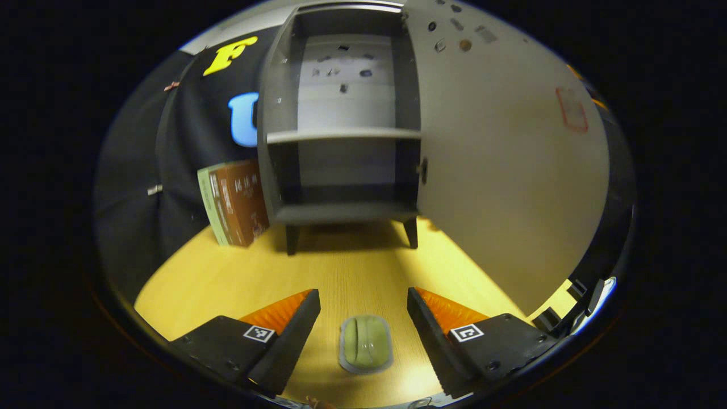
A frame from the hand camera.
Q1. How far is the grey cabinet @ (341, 136) located from the wooden table @ (341, 272) (cm)? Answer in JSON.
A1. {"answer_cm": 32.7}

Q2. Distance of the grey cabinet @ (341, 136) from the lens (cm)? Answer in JSON.
A2. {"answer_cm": 34.0}

Q3. Please identify which of the spot at pixel (479, 172) and the wooden table @ (341, 272) is nearest the camera. Answer in JSON.
A3. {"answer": "spot at pixel (479, 172)"}

Q4. Based on this photo, what's the distance between the spot at pixel (479, 172) and the spot at pixel (462, 311) (cm)? Answer in JSON.
A4. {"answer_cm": 19.6}

Q5. Let me know the depth of the spot at pixel (401, 330). Report lengths in cm. Answer in JSON.
A5. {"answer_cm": 22.6}

Q6. How far does the camera sit from the spot at pixel (462, 311) (cm)? Answer in JSON.
A6. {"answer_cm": 8.8}

Q7. Give the depth of the spot at pixel (376, 291) relative to the camera. Report lengths in cm. Answer in JSON.
A7. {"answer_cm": 32.2}

Q8. What's the distance from my viewpoint to the spot at pixel (321, 212) (cm)? Answer in JSON.
A8. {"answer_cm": 40.7}

